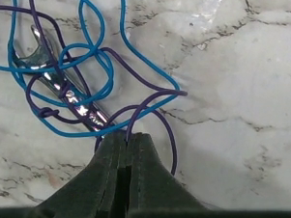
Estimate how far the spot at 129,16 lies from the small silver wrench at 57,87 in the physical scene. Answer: About 0.050 m.
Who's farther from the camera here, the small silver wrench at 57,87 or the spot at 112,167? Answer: The small silver wrench at 57,87.
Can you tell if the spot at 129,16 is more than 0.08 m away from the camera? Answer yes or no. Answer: Yes.
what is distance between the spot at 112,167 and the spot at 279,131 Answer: About 0.096 m.
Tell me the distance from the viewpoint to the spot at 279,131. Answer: About 0.172 m.
